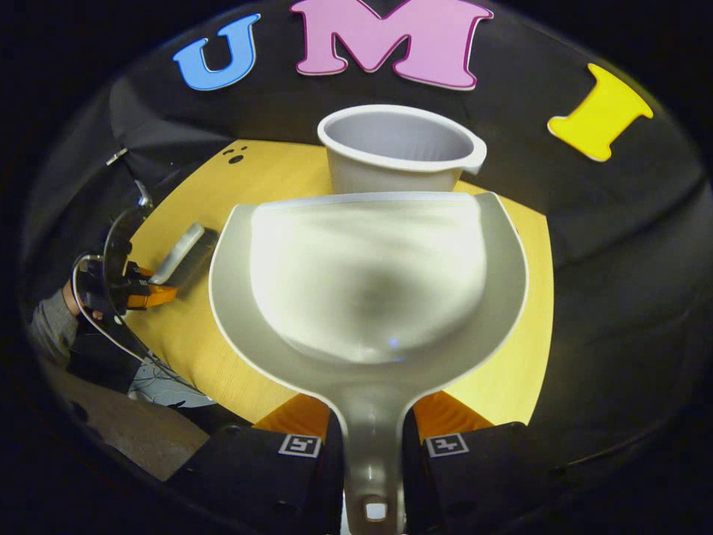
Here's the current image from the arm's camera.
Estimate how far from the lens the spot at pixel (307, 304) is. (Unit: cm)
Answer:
17.0 centimetres.
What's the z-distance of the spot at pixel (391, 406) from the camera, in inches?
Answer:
Approximately 3.8 inches.
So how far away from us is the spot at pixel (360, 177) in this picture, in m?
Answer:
0.269 metres or so.
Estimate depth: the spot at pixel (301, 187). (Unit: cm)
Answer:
It's 58.1 centimetres away.
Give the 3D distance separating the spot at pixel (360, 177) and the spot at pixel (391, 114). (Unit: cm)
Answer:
It's about 20.5 centimetres.
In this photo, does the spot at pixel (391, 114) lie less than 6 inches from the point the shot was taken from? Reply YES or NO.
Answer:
NO
